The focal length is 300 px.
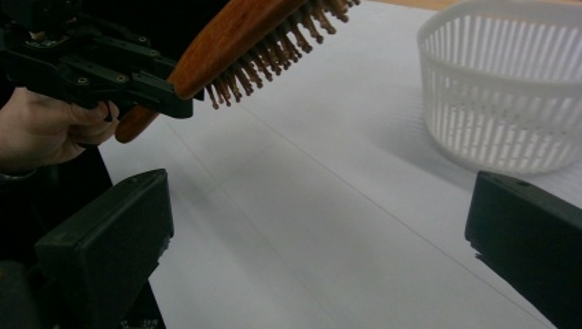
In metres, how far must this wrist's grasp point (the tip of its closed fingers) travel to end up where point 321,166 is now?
0.198

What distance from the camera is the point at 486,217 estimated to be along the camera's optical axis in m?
0.085

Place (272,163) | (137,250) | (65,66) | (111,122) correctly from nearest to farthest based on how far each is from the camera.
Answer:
(137,250) < (65,66) < (111,122) < (272,163)

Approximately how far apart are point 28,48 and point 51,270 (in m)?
0.210

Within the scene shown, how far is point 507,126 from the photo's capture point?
204 millimetres

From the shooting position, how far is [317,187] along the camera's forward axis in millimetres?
294

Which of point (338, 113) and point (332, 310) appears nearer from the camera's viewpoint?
point (332, 310)

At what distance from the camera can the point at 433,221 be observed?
0.236 m

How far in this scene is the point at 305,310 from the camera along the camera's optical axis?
0.224 m

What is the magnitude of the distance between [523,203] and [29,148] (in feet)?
1.038

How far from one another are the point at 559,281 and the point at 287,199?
0.781ft

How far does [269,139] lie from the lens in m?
0.361

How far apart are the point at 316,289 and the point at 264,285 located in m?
0.045

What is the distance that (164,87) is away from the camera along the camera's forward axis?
198 mm

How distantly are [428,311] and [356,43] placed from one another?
369 mm

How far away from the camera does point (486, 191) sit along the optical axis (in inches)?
3.32

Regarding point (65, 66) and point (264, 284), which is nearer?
point (65, 66)

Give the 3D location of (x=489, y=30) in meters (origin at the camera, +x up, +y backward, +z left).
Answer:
(0.116, -0.258, -0.173)

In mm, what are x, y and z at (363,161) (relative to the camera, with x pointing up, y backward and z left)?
(3, -297, -72)

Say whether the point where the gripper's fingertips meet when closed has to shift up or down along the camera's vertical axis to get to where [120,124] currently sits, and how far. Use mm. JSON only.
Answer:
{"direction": "up", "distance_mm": 39}

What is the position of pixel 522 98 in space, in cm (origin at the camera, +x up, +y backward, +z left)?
(4.1, -18.2, -14.3)

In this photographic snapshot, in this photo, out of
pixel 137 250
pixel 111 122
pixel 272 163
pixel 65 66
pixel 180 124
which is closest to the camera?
pixel 137 250

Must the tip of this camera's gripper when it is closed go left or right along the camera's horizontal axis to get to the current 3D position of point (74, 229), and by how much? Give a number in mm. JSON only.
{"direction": "left", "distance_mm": 52}

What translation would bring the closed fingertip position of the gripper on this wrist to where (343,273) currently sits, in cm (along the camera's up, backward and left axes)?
(-7.9, -12.0, -3.3)

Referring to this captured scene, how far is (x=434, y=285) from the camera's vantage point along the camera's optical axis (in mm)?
207

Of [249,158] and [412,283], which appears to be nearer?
[412,283]

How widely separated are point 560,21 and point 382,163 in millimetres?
179
